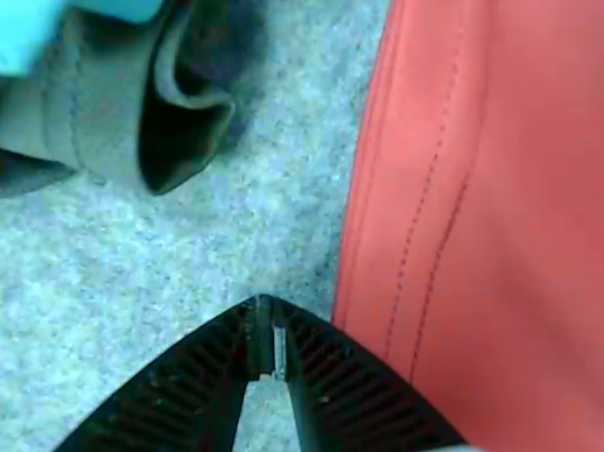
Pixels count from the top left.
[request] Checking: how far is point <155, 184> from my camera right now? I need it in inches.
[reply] 3.9 inches
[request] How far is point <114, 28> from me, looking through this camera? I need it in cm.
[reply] 8.3 centimeters
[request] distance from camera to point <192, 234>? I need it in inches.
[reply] 4.6 inches
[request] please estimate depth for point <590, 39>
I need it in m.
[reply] 0.106 meters
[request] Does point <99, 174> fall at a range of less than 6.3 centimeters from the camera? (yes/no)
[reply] No
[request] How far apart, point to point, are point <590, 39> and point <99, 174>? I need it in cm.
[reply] 9.8 centimeters
